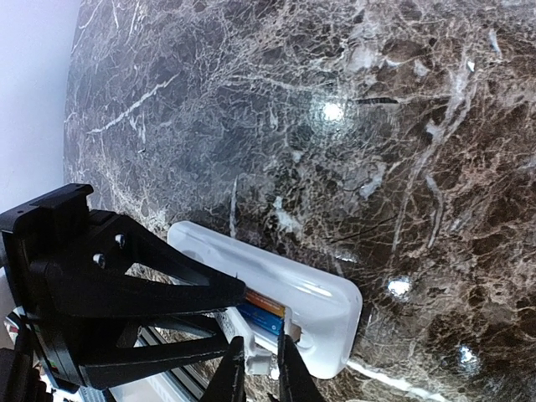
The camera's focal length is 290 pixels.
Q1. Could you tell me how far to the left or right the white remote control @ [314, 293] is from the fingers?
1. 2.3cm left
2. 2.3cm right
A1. 2

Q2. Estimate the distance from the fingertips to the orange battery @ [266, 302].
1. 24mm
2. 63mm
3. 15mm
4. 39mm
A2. 4

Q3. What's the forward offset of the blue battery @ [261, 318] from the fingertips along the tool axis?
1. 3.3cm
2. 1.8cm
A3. 1

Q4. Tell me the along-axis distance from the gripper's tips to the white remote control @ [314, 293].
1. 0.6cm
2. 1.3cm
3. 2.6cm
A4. 3

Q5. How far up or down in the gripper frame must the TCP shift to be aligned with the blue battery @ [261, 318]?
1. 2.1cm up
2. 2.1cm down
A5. 2

